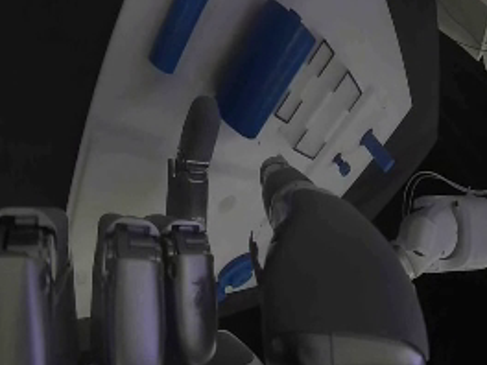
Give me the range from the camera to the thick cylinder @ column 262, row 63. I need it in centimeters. 11.8
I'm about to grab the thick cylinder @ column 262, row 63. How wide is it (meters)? 0.033
